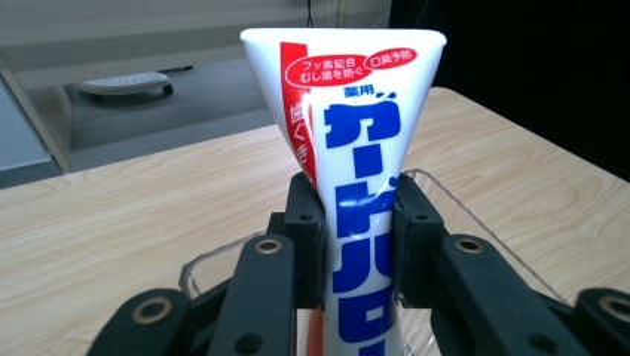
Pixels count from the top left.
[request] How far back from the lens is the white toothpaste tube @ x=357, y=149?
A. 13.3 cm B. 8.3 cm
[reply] B.
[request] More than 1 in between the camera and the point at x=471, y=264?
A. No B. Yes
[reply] B.
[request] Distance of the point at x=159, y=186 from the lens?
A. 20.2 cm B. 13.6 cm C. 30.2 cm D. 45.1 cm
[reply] C.
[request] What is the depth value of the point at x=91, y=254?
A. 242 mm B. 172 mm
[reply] A.
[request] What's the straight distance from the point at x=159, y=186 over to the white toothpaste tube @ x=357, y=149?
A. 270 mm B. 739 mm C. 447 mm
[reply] A.
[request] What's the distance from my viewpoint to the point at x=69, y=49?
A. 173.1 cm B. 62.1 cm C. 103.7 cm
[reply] C.
